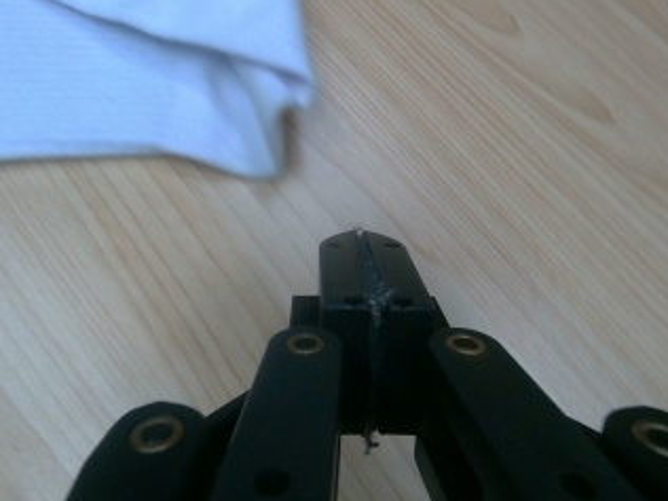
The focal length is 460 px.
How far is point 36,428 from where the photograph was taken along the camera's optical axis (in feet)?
0.374

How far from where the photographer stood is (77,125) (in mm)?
141

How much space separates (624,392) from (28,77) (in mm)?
213

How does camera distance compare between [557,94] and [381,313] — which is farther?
[557,94]

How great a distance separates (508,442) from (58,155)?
0.472 feet

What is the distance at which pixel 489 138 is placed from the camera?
0.545 feet

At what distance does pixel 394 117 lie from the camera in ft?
0.533

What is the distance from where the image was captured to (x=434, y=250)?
0.488 feet

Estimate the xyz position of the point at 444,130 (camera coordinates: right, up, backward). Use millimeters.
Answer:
(39, 43, -164)

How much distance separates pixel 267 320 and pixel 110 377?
0.045m

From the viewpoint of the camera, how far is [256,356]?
0.129 meters

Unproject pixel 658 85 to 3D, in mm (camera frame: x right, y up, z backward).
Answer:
(129, 66, -188)

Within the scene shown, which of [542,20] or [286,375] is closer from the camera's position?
[286,375]

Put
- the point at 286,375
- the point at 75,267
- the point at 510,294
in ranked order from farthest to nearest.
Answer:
the point at 510,294 > the point at 75,267 > the point at 286,375

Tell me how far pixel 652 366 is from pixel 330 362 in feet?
0.428

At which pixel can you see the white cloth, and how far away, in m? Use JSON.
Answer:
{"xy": [85, 85], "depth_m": 0.145}

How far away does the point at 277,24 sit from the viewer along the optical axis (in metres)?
0.161

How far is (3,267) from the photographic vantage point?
125 mm
